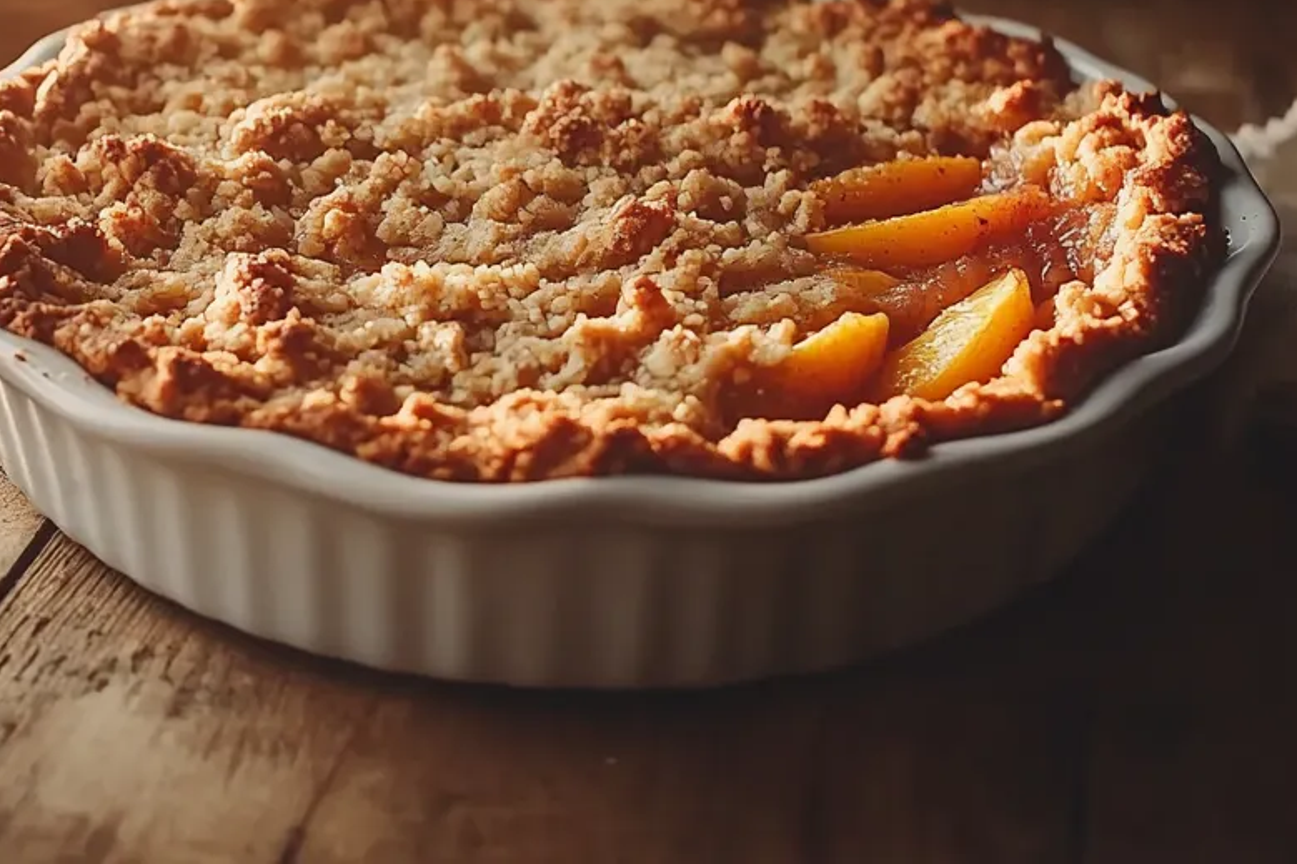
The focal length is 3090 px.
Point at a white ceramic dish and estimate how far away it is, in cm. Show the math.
Pixel: (575, 533)
Endpoints: (32, 503), (1119, 503)
Size in pixels = 1119 − 32 = 1087 px
True size ≈ 19.9 cm
Distance = focal length × true size / size in pixels = 3090 × 19.9 / 1087 = 56.6 cm
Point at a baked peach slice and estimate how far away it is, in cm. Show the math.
Pixel: (929, 232)
Endpoints: (808, 248), (1041, 210)
Size in pixels = √((1041 − 808)² + (248 − 210)²) = 236 px
True size ≈ 4.9 cm
Distance = focal length × true size / size in pixels = 3090 × 4.9 / 236 = 64.2 cm
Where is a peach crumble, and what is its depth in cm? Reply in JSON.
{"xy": [575, 217], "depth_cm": 65.9}
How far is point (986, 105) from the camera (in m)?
0.70
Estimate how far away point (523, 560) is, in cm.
55.2
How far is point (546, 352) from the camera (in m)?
0.60
